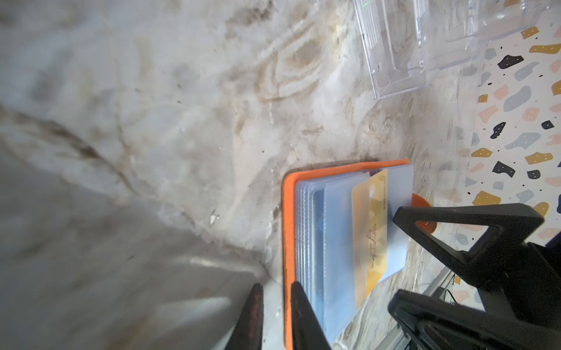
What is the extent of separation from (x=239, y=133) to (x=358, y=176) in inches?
3.15

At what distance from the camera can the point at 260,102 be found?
0.287 ft

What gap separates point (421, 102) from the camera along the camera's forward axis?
0.741ft

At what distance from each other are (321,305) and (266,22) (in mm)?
134

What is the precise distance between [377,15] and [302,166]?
0.12m

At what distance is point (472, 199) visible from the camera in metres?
0.57

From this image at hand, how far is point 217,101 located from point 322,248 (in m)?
0.08

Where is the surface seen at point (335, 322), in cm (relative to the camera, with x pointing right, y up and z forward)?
(3.6, -7.9, 12.1)

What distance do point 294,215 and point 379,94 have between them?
4.70 inches

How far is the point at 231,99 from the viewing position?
79 millimetres

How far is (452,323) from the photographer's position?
9.1 cm

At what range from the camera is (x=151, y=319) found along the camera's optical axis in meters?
0.07

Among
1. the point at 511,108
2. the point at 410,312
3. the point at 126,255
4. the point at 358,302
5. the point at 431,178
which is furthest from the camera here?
the point at 511,108

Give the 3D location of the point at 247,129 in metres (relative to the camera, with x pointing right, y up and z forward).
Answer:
(-0.013, 0.022, 0.085)

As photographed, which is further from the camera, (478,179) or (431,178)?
(478,179)

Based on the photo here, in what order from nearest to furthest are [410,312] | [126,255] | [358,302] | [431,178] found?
[126,255] → [410,312] → [358,302] → [431,178]

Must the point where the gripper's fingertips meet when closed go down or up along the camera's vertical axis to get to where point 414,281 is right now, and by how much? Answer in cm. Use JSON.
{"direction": "down", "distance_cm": 8.7}

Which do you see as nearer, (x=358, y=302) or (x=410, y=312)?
(x=410, y=312)

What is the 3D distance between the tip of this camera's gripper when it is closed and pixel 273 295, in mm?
13

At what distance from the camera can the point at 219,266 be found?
83 millimetres

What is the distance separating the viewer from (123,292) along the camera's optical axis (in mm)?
63

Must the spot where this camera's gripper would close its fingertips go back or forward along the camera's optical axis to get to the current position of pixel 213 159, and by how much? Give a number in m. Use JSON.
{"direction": "back", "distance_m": 0.017}

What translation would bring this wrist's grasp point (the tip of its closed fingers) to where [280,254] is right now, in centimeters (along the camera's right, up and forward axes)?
(0.2, 1.6, 1.1)

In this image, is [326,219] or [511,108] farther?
[511,108]

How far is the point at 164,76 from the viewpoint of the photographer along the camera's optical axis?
6.3 centimetres

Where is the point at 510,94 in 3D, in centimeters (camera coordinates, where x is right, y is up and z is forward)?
(61.9, 22.2, 52.4)

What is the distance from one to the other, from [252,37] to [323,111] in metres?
0.05
